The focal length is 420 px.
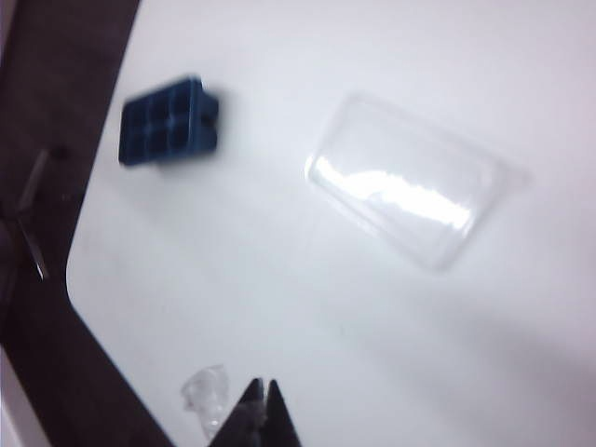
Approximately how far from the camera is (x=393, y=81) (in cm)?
27.3

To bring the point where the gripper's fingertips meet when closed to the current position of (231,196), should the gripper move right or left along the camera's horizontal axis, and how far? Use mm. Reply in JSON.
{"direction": "left", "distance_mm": 52}

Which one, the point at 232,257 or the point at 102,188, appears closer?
the point at 232,257

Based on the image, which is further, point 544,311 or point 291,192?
point 291,192

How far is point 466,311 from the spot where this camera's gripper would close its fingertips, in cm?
16.1

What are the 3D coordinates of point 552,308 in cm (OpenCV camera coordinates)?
(11.8, 4.1, 20.1)

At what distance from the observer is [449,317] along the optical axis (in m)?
0.23

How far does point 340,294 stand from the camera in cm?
27.6

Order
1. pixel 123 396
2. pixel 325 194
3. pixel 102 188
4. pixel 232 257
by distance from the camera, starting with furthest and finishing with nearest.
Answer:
pixel 123 396 → pixel 102 188 → pixel 232 257 → pixel 325 194

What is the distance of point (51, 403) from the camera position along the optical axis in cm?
183.4

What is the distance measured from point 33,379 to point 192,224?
2.09 metres

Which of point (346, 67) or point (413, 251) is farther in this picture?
point (346, 67)

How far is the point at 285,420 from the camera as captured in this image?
82 millimetres

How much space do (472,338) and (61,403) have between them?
6.679ft

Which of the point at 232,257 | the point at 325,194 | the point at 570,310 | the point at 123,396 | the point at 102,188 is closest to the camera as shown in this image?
the point at 570,310

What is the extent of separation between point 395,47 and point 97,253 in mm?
396

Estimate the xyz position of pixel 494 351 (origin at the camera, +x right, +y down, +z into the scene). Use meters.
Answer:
(0.096, 0.065, 0.214)

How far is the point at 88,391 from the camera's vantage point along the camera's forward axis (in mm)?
1658

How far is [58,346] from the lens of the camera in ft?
6.09

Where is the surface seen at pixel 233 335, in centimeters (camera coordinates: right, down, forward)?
(-5.5, 9.0, 33.5)

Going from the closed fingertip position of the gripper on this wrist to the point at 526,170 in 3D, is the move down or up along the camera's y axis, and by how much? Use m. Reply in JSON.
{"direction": "up", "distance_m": 0.063}

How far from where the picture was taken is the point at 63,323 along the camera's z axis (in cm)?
184.8

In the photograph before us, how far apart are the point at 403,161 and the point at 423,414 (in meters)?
0.14

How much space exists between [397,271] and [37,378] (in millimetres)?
2227

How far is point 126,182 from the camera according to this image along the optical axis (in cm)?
46.7

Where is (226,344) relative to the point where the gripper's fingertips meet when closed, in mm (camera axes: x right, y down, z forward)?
(-52, 60, 242)

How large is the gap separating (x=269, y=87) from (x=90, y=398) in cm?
171.9
